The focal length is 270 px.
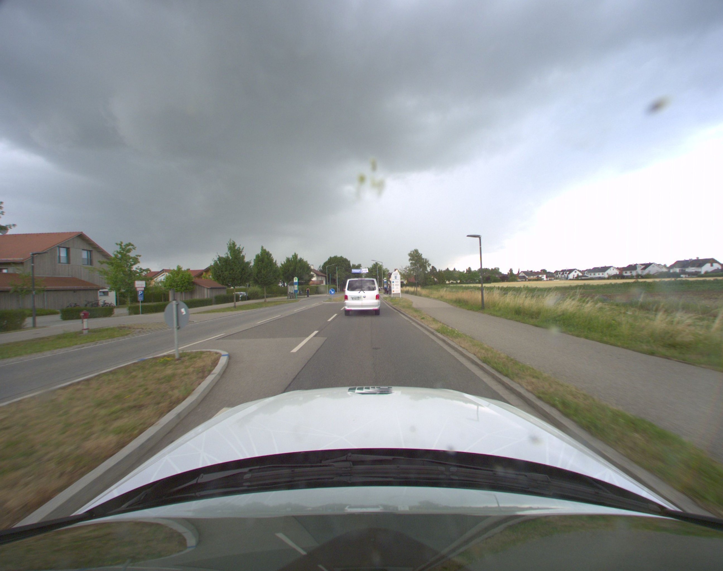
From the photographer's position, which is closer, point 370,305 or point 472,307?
point 370,305

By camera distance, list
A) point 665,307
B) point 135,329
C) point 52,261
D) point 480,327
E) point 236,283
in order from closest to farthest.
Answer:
1. point 480,327
2. point 135,329
3. point 665,307
4. point 236,283
5. point 52,261

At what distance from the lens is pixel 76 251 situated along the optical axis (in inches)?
1402

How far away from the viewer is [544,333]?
822 centimetres

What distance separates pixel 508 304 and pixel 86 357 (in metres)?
15.6

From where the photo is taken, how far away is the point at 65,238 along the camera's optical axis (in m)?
34.0

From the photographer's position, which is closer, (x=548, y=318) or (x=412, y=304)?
(x=548, y=318)

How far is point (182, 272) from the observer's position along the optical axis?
3260 centimetres

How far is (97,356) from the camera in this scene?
22.0ft

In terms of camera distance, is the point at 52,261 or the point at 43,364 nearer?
the point at 43,364

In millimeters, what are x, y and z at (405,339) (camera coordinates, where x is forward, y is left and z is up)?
(7644, -1098, -1551)

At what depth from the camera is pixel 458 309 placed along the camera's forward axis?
1638 centimetres

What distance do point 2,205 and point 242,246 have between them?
17281mm

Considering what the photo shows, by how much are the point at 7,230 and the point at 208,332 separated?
22.4 feet

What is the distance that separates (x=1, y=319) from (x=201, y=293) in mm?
20268

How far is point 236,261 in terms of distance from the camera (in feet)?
81.8

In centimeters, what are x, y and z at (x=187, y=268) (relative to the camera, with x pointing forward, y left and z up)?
(3290, 2175, 182)

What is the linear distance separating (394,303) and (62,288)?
37230mm

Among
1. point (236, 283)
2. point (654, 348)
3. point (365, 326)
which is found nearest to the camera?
point (654, 348)

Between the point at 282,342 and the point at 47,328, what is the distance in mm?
16027

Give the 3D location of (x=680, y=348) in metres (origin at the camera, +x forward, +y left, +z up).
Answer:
(5.62, -6.53, -1.33)

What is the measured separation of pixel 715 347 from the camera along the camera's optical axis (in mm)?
5059

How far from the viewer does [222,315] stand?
17.4 metres
